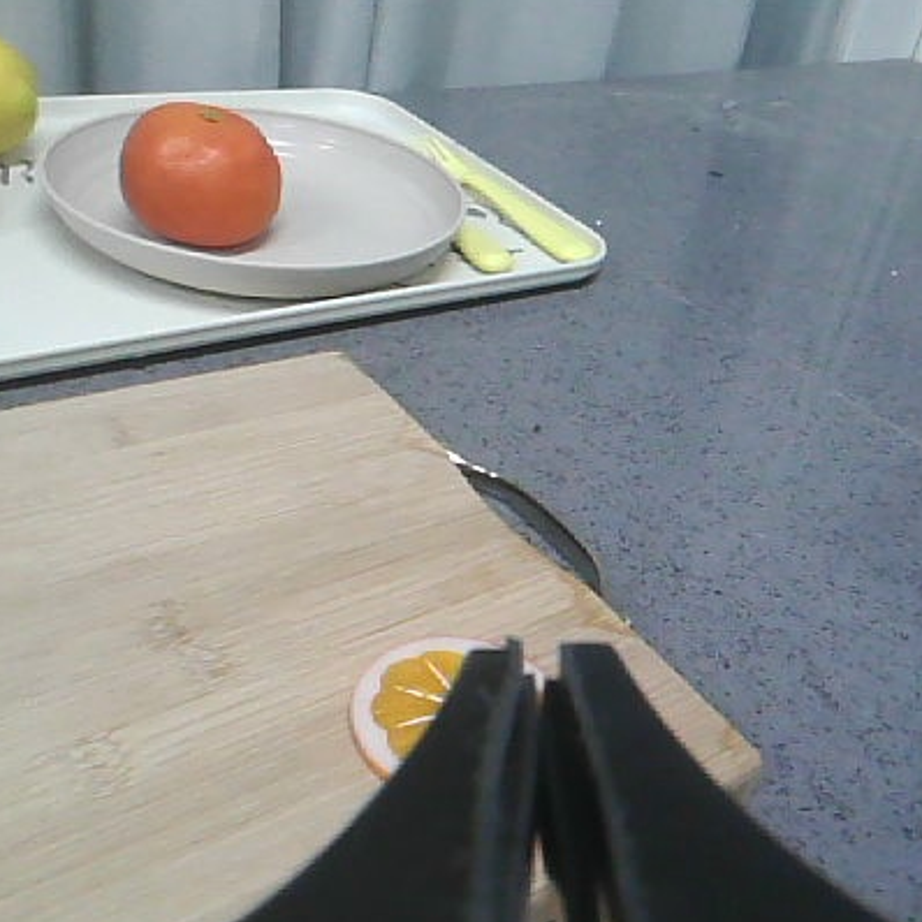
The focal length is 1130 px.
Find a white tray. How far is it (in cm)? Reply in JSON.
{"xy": [5, 297], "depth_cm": 46.8}
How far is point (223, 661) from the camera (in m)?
0.307
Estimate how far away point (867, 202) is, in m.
0.778
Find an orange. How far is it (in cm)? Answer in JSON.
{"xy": [200, 170], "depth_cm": 49.5}
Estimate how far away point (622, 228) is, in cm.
66.5
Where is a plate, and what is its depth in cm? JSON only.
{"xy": [369, 216], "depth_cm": 60.3}
